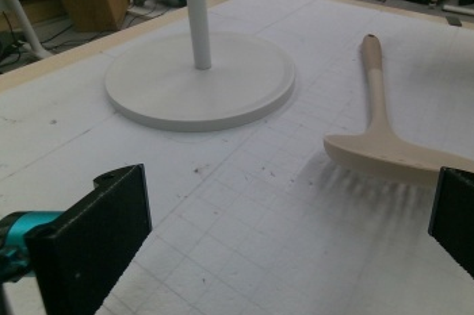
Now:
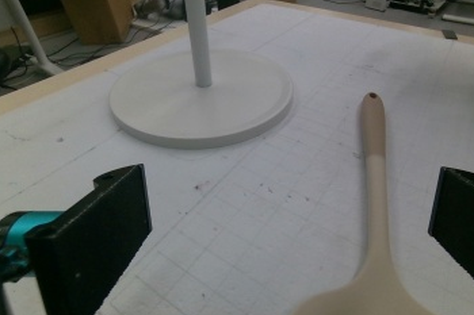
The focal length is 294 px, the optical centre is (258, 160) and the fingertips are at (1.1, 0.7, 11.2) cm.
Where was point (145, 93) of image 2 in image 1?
[142, 75]
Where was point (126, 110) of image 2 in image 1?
[122, 92]
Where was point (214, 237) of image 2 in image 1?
[215, 221]
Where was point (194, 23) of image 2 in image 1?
[194, 1]
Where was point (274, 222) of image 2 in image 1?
[276, 206]
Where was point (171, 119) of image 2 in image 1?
[169, 101]
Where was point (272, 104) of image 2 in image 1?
[274, 87]
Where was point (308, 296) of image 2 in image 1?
[313, 282]
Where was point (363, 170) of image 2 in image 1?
[367, 155]
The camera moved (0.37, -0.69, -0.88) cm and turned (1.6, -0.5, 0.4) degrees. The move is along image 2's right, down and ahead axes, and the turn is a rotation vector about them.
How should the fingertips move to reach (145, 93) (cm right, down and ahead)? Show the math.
In image 1: (142, 75)
Lens distortion: small
Corrected for the turn = (142, 75) rotated by (-1.6, 0.5, -0.4) degrees = (145, 85)
Disparity in y = 85 - 93 = -8 px, too small to triangulate
Estimated depth ≈ 32.6 cm
Right of the camera = (x - centre x) * depth / focal length = (145 - 258) * 32.6 / 294 = -12.5 cm
Down from the camera = (y - centre y) * depth / focal length = (93 - 160) * 32.6 / 294 = -7.4 cm
Offset = (right, down, depth) - fingertips = (-12.5, -7.4, 32.6) - (1.1, 0.7, 11.2) = (-13.6, -8.1, 21.4) cm
Would closing now pinch that exact spot? no
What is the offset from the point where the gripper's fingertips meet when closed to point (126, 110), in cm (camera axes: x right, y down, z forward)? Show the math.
In image 1: (122, 92)
Lens distortion: small
Corrected for the turn = (122, 92) rotated by (-1.6, 0.5, -0.4) degrees = (125, 102)
Disparity in y = 102 - 110 = -8 px, too small to triangulate
Estimated depth ≈ 30.1 cm
Right of the camera = (x - centre x) * depth / focal length = (126 - 258) * 30.1 / 294 = -13.5 cm
Down from the camera = (y - centre y) * depth / focal length = (110 - 160) * 30.1 / 294 = -5.1 cm
Offset = (right, down, depth) - fingertips = (-13.5, -5.1, 30.1) - (1.1, 0.7, 11.2) = (-14.6, -5.8, 18.9) cm
Would closing now pinch that exact spot? no
